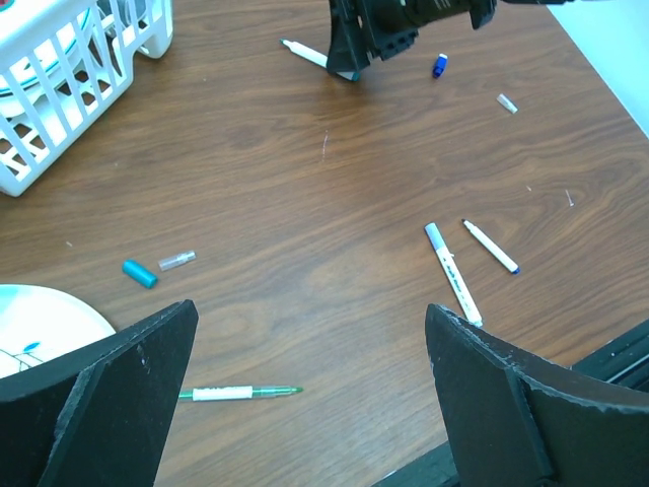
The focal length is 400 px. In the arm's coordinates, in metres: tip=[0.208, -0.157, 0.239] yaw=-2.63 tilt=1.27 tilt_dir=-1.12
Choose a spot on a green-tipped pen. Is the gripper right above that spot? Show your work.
Green-tipped pen: pixel (238, 392)
Spot straight below the gripper: (266, 377)
Gap right in the picture ≈ -0.023 m
Gap up in the picture ≈ -0.014 m
Picture right, in the arm's axes = (cos(yaw), sin(yaw)) = (cos(-2.63), sin(-2.63)) = (-0.872, -0.490)
Picture up, in the arm's axes = (-sin(yaw), cos(yaw)) = (0.490, -0.872)
Move = gap right × picture right + gap up × picture up = -0.023 × (-0.872, -0.490) + (-0.014) × (0.490, -0.872) = (0.013, 0.023) m
Target = tip + move = (0.208, -0.157) + (0.013, 0.023) = (0.221, -0.134) m
Distance to move = √(0.013² + 0.023²) = 0.026 m
Lined up (within 0.02 m)? 0.026 ≥ 0.02, so no
